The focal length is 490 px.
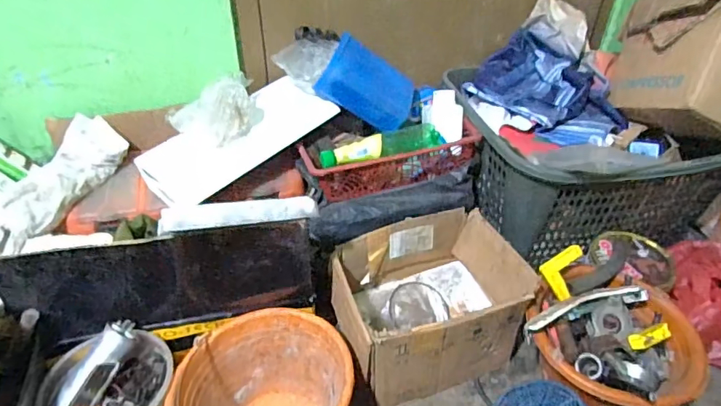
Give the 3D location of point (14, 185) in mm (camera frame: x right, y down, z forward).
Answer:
(-562, -30, 820)

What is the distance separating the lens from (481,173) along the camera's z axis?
97.9cm

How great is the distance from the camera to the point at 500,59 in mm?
1081

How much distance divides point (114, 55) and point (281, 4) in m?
0.307

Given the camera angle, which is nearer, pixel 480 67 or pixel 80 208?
pixel 80 208

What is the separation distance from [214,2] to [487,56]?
1.957 feet

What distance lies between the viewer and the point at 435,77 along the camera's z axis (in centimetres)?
109.0

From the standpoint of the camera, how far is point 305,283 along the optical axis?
2.605ft

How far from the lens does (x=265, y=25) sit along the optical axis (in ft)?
3.040

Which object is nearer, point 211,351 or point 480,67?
point 211,351

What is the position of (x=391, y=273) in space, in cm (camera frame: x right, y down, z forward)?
(5.9, 13.3, 94.6)

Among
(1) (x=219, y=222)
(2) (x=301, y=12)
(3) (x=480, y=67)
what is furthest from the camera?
(3) (x=480, y=67)

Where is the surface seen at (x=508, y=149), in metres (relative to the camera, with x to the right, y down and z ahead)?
(0.260, -0.094, 0.857)

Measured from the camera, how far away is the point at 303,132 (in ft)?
2.911

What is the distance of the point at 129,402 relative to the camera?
71.1 centimetres

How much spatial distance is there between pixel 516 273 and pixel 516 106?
1.137 ft

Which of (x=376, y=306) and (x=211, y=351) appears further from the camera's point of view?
(x=376, y=306)

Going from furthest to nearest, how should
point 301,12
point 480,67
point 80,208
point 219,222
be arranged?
point 480,67 → point 301,12 → point 80,208 → point 219,222

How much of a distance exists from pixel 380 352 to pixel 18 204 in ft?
1.947

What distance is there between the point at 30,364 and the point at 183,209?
0.321m

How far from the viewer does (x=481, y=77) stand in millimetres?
1069

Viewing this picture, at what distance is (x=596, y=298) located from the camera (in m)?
0.799

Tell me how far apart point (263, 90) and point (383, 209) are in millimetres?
327
